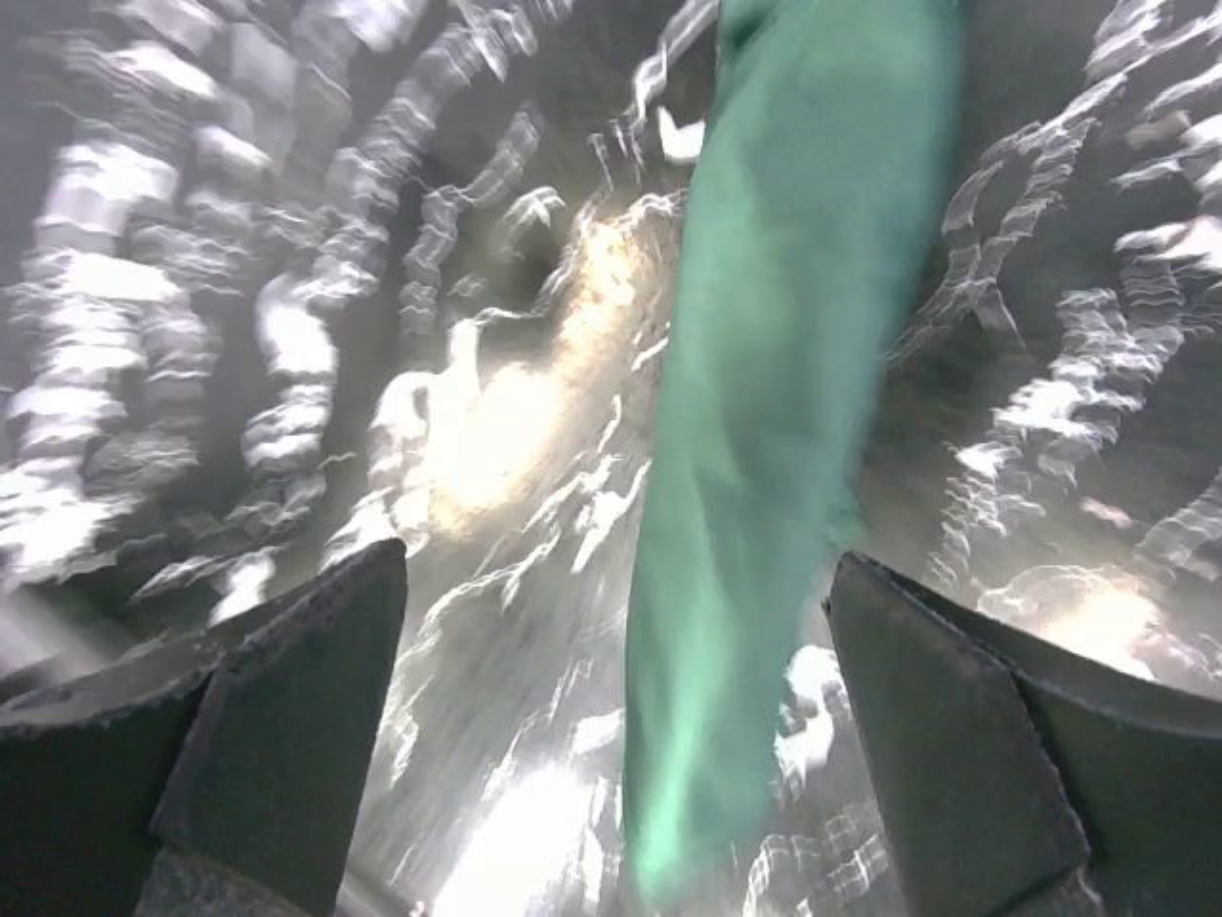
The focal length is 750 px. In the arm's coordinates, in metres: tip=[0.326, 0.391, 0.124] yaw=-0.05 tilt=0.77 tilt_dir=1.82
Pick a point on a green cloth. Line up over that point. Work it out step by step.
Green cloth: pixel (825, 157)
Spot straight below the gripper: (681, 500)
Gap right in the picture ~ 0.038 m
Gap up in the picture ~ 0.090 m
Picture right, in the arm's axes = (cos(yaw), sin(yaw)) = (cos(-0.05), sin(-0.05)) = (0.999, -0.050)
Picture up, in the arm's axes = (-sin(yaw), cos(yaw)) = (0.050, 0.999)
Move = gap right * picture right + gap up * picture up = 0.038 * (0.999, -0.050) + 0.090 * (0.050, 0.999) = (0.042, 0.088) m
Goal = tip + move = (0.326, 0.391) + (0.042, 0.088) = (0.368, 0.479) m
Distance to move = sqrt(0.042**2 + 0.088**2) = 0.098 m
Lined up to begin with (within 0.02 m)? 0.098 >= 0.02, so no
